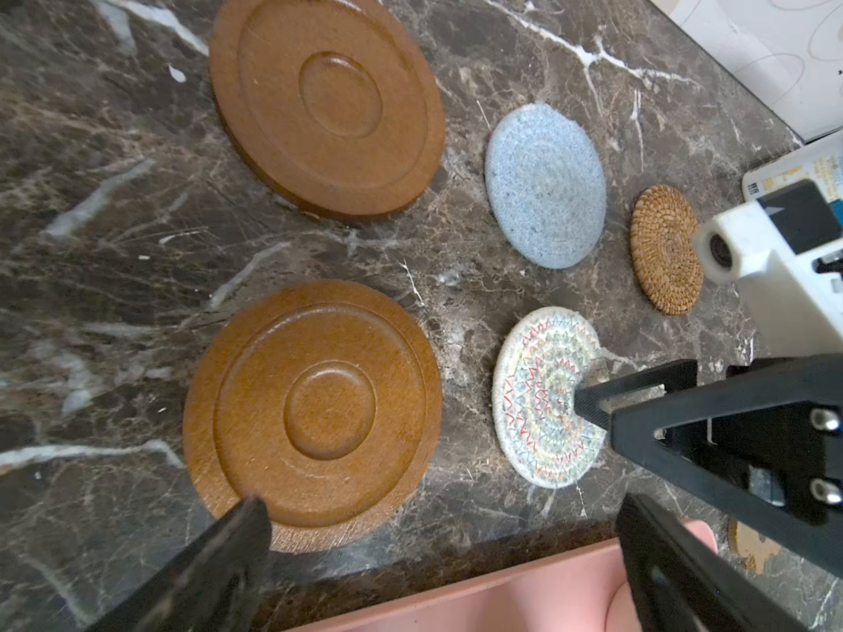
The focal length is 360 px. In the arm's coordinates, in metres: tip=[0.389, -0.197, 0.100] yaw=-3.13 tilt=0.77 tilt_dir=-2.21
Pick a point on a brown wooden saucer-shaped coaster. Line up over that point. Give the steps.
Brown wooden saucer-shaped coaster: at (313, 424)
Going straight down, the gripper lands at: (357, 453)
Error right in the picture ≈ -0.019 m
Error up in the picture ≈ 0.013 m
Picture right, in the arm's axes = (cos(yaw), sin(yaw)) = (cos(-3.13), sin(-3.13)) = (-1.000, -0.012)
Picture up, in the arm's axes = (-sin(yaw), cos(yaw)) = (0.012, -1.000)
Move = error right × picture right + error up × picture up = -0.019 × (-1.000, -0.012) + 0.013 × (0.012, -1.000) = (0.019, -0.013) m
New position = tip + move = (0.389, -0.197) + (0.019, -0.013) = (0.408, -0.210) m
Distance to move = √(0.019² + (-0.013)²) = 0.023 m
Lined up before the move (within 0.02 m)? 0.023 ≥ 0.02, so no
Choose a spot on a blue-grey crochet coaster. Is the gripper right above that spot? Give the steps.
Blue-grey crochet coaster: at (541, 167)
Going straight down, the gripper lands at: (357, 453)
Error right in the picture ≈ 0.119 m
Error up in the picture ≈ 0.159 m
Picture right, in the arm's axes = (cos(yaw), sin(yaw)) = (cos(-3.13), sin(-3.13)) = (-1.000, -0.012)
Picture up, in the arm's axes = (-sin(yaw), cos(yaw)) = (0.012, -1.000)
Move = error right × picture right + error up × picture up = 0.119 × (-1.000, -0.012) + 0.159 × (0.012, -1.000) = (-0.117, -0.160) m
New position = tip + move = (0.389, -0.197) + (-0.117, -0.160) = (0.272, -0.357) m
Distance to move = √((-0.117)² + (-0.160)²) = 0.198 m
Lined up (within 0.02 m)? 0.198 ≥ 0.02, so no
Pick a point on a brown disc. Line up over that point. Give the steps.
Brown disc: at (320, 73)
Going straight down, the gripper lands at: (357, 453)
Error right in the picture ≈ -0.023 m
Error up in the picture ≈ 0.167 m
Picture right, in the arm's axes = (cos(yaw), sin(yaw)) = (cos(-3.13), sin(-3.13)) = (-1.000, -0.012)
Picture up, in the arm's axes = (-sin(yaw), cos(yaw)) = (0.012, -1.000)
Move = error right × picture right + error up × picture up = -0.023 × (-1.000, -0.012) + 0.167 × (0.012, -1.000) = (0.025, -0.167) m
New position = tip + move = (0.389, -0.197) + (0.025, -0.167) = (0.414, -0.364) m
Distance to move = √(0.025² + (-0.167)²) = 0.169 m
Lined up before the move (within 0.02 m)? 0.169 ≥ 0.02, so no
